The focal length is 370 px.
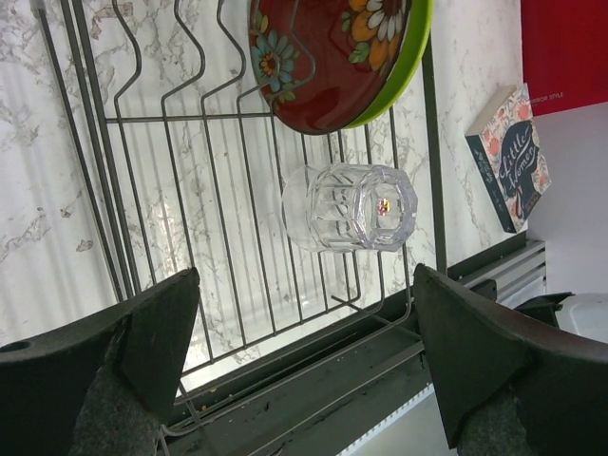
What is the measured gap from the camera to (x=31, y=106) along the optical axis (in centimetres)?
23.7

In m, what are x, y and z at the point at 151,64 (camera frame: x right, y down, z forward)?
(-0.119, -0.124, 0.278)

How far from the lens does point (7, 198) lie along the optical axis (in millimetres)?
232

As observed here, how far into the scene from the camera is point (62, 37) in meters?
0.243

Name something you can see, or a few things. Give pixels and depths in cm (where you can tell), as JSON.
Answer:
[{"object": "red plate", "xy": [328, 57], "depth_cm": 27.3}, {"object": "glass", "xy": [351, 207]}, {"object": "small book", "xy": [508, 157], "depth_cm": 56.2}]

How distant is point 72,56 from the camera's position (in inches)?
9.75

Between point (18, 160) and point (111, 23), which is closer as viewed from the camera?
point (18, 160)

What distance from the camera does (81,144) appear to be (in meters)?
0.254

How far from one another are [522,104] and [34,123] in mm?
610

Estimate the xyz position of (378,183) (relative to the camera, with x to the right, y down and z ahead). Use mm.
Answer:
(51, -34, 275)

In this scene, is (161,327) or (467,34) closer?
(161,327)

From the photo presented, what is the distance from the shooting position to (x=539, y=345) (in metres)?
0.072

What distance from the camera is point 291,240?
0.365 m

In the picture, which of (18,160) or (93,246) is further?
(93,246)

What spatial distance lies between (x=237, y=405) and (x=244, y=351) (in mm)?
50

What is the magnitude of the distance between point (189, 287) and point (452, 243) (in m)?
0.467

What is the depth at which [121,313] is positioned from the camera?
9.6cm
